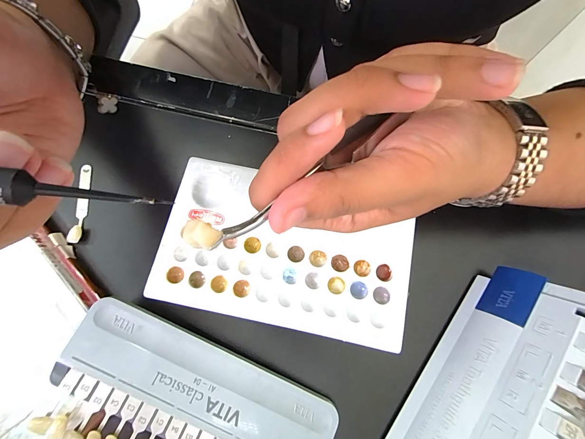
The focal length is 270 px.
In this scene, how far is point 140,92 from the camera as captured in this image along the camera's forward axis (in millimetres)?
204

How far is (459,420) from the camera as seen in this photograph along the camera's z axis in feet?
0.429

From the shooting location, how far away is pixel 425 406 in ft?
0.471

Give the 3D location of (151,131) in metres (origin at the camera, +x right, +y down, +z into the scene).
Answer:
(-0.131, -0.082, 0.252)

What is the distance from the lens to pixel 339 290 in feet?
0.533

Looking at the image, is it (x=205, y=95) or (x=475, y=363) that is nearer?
(x=475, y=363)

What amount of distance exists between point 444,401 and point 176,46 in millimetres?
442

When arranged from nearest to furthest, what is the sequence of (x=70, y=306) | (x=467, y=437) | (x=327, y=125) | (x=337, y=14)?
(x=327, y=125)
(x=467, y=437)
(x=70, y=306)
(x=337, y=14)

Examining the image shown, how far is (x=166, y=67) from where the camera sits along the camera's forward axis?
1.113ft

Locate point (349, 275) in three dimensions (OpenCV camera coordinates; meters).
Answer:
(0.034, 0.034, 0.163)

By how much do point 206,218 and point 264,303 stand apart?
0.064 meters

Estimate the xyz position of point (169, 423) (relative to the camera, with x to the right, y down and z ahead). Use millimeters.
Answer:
(-64, 106, 140)

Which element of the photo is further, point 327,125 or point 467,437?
point 467,437

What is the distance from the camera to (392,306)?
15.8 centimetres

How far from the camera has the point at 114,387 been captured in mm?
141

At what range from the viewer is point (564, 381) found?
119 mm

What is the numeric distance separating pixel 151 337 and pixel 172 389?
2.9 centimetres

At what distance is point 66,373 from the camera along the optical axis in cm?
13.9

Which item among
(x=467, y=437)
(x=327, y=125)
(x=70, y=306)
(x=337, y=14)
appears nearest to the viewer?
(x=327, y=125)

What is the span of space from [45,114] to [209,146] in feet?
0.526

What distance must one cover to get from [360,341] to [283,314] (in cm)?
4.6

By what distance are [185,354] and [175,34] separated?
1.276 feet

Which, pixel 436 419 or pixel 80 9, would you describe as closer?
pixel 436 419
